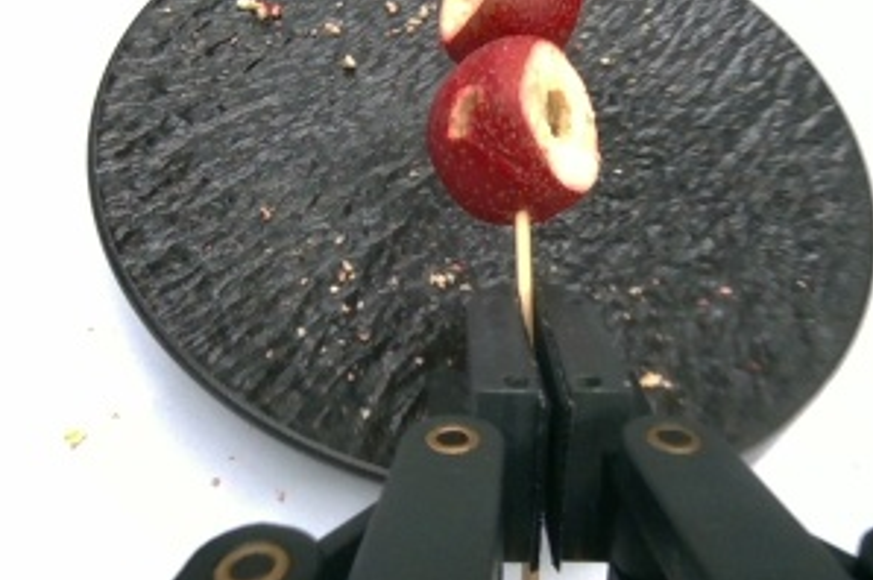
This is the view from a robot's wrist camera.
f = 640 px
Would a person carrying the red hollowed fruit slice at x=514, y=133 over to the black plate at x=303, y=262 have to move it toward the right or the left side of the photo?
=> Left.
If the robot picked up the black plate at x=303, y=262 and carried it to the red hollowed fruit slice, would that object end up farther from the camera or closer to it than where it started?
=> Closer.
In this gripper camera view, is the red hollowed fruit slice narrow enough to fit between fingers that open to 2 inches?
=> Yes.
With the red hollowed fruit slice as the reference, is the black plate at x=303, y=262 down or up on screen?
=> Down.
